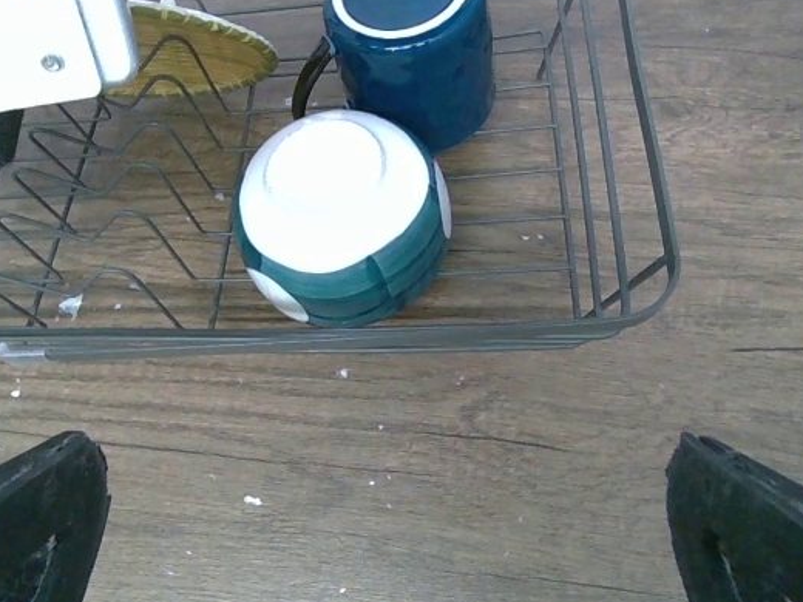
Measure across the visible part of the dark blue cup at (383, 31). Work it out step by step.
Real size ≈ 8.9 cm
Opposite edges: (325, 17), (492, 58)
Size in pixels = √((492 − 325)² + (58 − 17)²) = 172 px
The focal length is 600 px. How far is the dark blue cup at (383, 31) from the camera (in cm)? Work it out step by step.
Distance from the camera = focal length × real size / size in pixels = 600 × 8.9 / 172 = 31.0 cm
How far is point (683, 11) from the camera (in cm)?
40.2
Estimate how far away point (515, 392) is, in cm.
30.9
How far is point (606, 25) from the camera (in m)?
0.406
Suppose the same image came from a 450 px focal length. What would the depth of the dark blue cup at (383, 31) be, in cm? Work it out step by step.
Distance from the camera = focal length × real size / size in pixels = 450 × 8.9 / 172 = 23.3 cm
